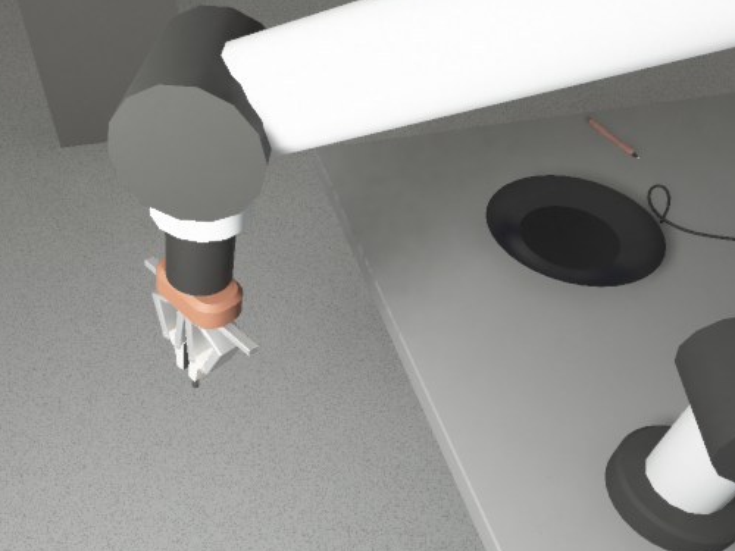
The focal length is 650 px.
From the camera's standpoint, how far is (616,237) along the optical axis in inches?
35.22

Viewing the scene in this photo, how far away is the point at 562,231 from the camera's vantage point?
0.89 meters

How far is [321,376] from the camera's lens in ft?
4.79

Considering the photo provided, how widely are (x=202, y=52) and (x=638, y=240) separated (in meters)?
0.69

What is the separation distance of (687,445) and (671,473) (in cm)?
3.7

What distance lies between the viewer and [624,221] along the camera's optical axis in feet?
2.99

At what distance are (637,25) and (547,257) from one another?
0.57 meters

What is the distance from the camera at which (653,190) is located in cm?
98.4

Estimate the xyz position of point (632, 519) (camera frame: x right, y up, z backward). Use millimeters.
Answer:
(231, -216, -595)

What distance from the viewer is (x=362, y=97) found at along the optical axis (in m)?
0.33

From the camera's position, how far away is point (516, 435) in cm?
66.3

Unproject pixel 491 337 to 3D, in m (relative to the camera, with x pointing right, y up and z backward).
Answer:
(0.138, -0.071, -0.754)

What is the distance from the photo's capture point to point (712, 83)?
2.60m

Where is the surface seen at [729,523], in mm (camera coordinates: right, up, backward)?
(302, -211, -581)

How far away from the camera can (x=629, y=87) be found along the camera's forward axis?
2.53 m

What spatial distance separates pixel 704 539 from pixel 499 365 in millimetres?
241
